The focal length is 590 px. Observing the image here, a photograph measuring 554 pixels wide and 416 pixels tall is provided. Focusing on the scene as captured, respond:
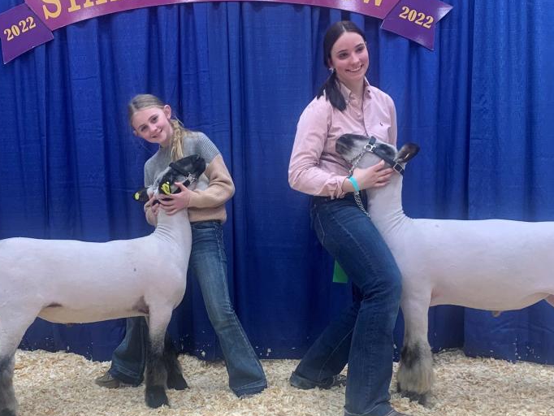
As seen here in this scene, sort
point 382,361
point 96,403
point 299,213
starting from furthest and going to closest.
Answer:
point 299,213
point 96,403
point 382,361

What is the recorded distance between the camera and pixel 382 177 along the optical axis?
2.43 m

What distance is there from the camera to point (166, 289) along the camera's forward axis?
2.62m

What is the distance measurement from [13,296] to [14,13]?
177cm

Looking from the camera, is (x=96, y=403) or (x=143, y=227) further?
(x=143, y=227)

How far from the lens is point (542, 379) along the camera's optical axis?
9.88ft

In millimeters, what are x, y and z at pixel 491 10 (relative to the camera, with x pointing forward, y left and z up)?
(3137, -1148, 1060)

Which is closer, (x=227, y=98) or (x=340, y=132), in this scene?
(x=340, y=132)

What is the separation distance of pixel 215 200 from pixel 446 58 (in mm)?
1529

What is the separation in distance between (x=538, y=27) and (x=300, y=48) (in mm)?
1276

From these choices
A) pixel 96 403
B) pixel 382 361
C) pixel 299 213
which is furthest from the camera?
pixel 299 213

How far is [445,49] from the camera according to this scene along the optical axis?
10.6ft

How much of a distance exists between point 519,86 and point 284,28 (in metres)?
1.30

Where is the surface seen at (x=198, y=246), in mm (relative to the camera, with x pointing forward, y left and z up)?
(2853, 375, -185)

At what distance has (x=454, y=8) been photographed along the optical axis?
10.5 feet

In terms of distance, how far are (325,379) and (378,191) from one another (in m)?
0.96

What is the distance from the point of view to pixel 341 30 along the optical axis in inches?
95.6

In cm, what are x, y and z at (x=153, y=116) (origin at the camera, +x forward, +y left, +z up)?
(275, 57, 42)

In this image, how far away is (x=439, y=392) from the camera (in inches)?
110

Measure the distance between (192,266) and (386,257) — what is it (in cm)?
100

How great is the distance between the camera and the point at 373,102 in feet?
8.38

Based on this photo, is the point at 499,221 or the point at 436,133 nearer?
the point at 499,221

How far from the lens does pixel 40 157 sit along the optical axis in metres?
3.47
